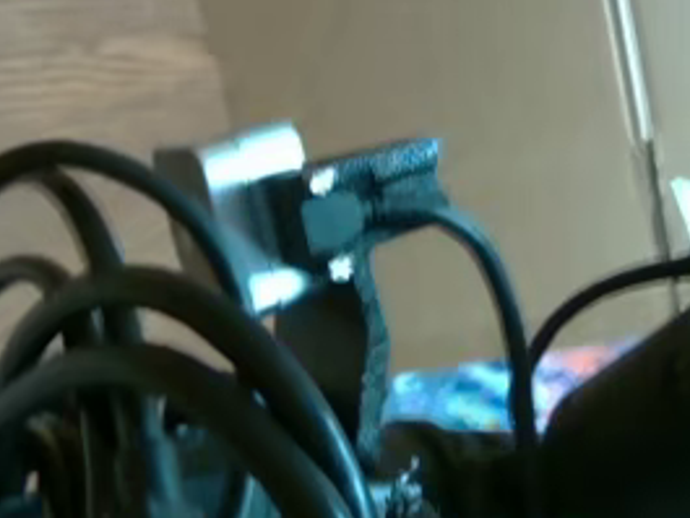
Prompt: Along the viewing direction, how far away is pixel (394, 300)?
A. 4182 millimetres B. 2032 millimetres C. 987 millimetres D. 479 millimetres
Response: C

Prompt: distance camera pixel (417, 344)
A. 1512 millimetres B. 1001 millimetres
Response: B

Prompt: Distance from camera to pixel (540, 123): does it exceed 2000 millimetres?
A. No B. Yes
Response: A

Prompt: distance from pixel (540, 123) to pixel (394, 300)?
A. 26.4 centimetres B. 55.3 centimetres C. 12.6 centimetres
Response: A

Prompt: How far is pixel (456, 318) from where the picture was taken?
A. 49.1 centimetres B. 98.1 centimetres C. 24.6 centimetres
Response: B

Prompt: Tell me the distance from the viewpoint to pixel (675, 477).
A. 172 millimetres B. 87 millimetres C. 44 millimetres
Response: A

